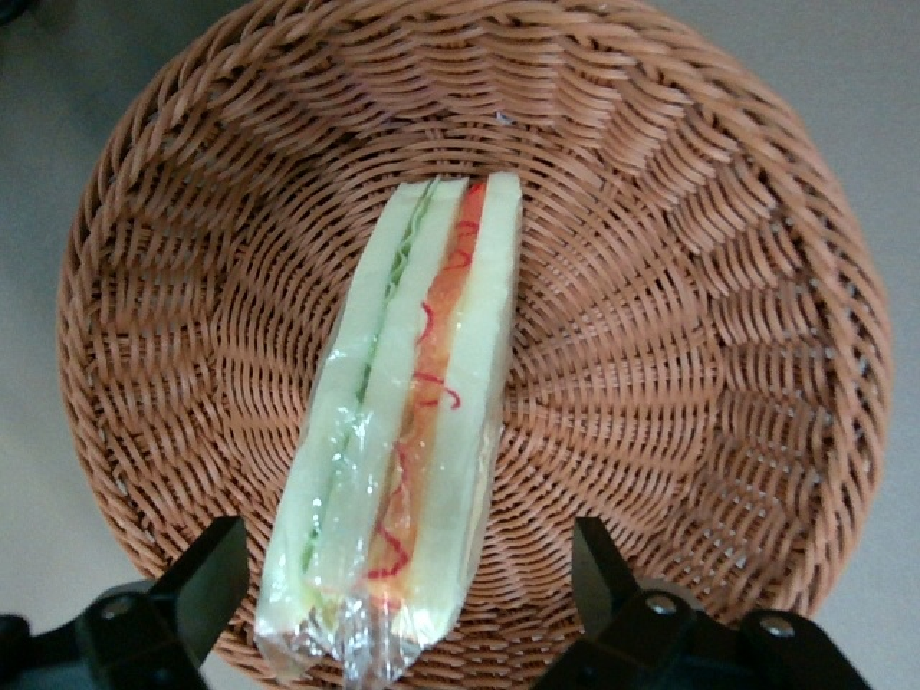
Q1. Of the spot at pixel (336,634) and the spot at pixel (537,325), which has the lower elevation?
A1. It's the spot at pixel (537,325).

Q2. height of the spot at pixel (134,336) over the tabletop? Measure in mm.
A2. It's 40mm up.

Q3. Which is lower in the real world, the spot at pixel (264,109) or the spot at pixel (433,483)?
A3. It's the spot at pixel (264,109).

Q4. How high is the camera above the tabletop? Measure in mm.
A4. The camera is at 232mm.

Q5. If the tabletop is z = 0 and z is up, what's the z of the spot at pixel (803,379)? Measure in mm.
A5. Its height is 45mm.

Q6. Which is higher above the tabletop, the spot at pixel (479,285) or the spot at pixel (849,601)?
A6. The spot at pixel (479,285) is higher.

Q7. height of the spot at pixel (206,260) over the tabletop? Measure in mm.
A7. It's 19mm up.

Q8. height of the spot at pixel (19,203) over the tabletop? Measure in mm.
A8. It's 0mm up.

